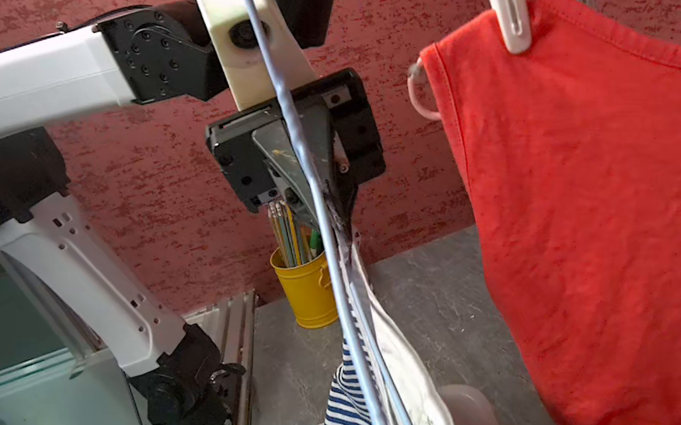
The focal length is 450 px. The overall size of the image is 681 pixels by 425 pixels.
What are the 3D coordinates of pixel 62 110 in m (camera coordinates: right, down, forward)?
(-0.213, -0.074, 0.422)

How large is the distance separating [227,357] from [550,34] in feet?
2.271

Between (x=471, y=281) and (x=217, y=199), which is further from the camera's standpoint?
(x=217, y=199)

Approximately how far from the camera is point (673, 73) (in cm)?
21.1

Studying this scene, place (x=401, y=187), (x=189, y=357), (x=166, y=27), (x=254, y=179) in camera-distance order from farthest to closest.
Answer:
(x=401, y=187) → (x=189, y=357) → (x=166, y=27) → (x=254, y=179)

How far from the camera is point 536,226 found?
0.913 feet

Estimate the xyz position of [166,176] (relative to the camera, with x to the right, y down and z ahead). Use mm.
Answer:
(-271, -52, 829)

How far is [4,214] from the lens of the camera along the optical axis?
47.8 cm

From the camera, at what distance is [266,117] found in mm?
293

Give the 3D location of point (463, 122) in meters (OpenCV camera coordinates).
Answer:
(0.073, -0.049, 0.256)

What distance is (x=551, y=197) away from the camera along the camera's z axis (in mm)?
266

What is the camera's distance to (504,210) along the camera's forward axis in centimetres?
28.0

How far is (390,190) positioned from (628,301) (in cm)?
62.3

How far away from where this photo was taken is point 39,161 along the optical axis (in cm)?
50.8

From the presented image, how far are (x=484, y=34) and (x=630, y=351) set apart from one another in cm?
23.1

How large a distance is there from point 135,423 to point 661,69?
2.520 feet

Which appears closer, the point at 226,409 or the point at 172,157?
the point at 226,409

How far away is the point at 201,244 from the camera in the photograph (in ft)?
2.892

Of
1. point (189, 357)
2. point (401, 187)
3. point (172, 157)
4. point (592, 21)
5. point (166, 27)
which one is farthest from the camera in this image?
point (401, 187)

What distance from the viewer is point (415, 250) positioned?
86.4 centimetres

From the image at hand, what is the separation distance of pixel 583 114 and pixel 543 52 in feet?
0.134

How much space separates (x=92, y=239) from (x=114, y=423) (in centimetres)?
34.4

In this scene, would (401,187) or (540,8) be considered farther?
(401,187)
